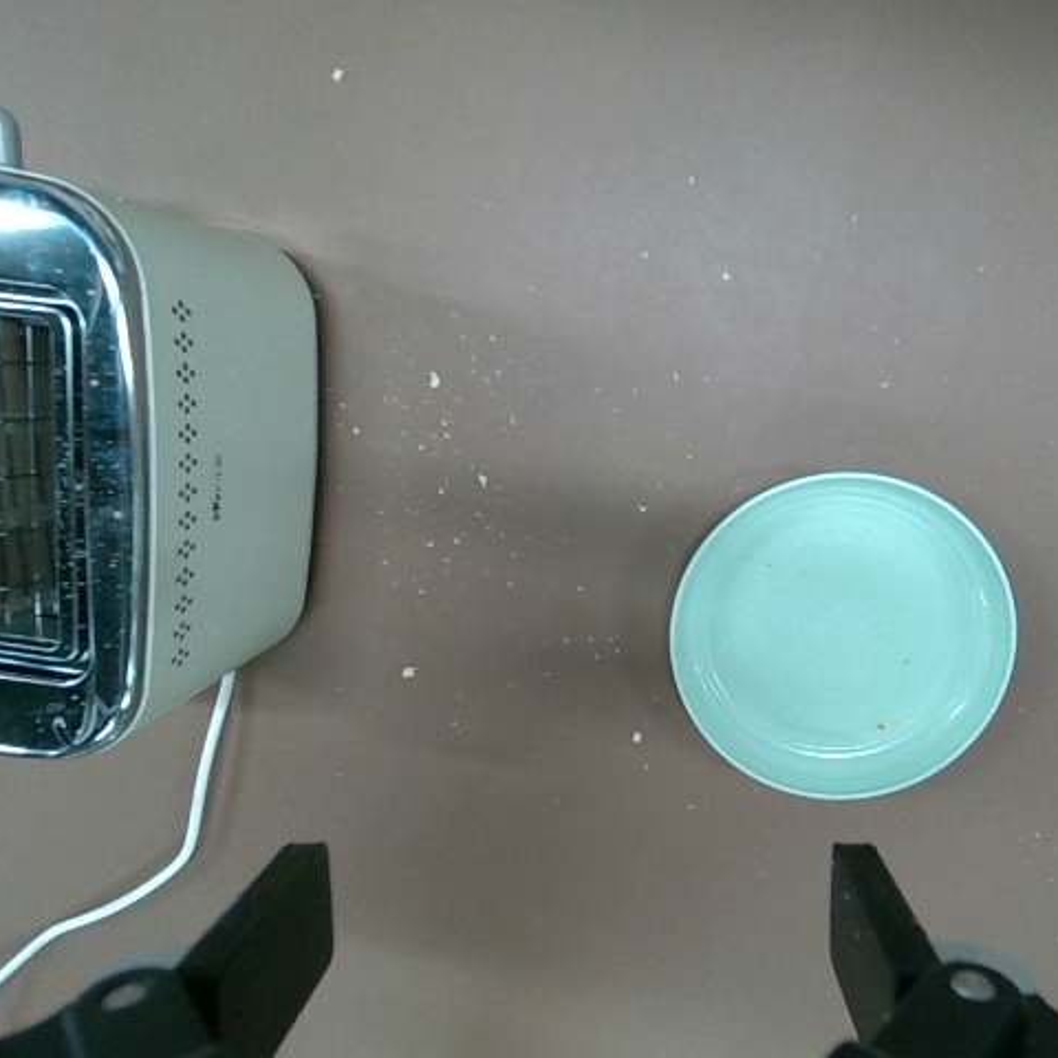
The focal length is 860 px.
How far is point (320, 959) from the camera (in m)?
0.15
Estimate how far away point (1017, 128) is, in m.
0.46
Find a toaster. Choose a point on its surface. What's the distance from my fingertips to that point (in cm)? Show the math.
Where the fingertips would meet: pixel (584, 861), depth ~ 16.4 cm
Toaster: pixel (124, 369), depth ~ 33.7 cm
Ahead = object depth - fingertip depth = 33.7 - 16.4 = 17.3 cm
Right of the fingertips ~ -19.4 cm
Down from the fingertips ~ -13.0 cm
Straight-line distance = sqrt(ahead**2 + right**2 + down**2) = sqrt(17.3**2 + (-19.4)**2 + (-13.0)**2) = 29.1 cm
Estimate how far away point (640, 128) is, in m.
0.47
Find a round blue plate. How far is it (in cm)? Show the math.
Location: (843, 627)
Opposite edges: (671, 637), (1015, 637)
Apparent size = 1015 - 671 = 344 px
Physical size ~ 20.0 cm
Depth = focal length * physical size / apparent size = 860 * 20.0 / 344 = 50.0 cm
